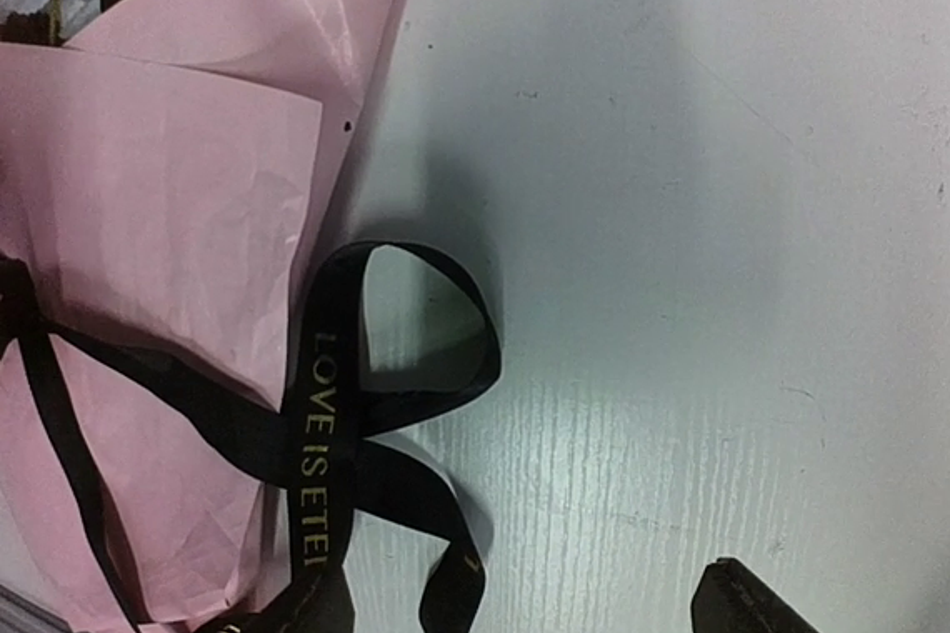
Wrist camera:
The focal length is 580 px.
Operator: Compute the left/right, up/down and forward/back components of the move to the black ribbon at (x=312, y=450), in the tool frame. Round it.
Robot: Left by 7 cm, down by 4 cm, forward by 8 cm
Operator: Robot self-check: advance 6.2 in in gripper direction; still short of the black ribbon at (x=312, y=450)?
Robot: No
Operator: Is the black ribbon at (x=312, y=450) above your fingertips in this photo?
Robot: Yes
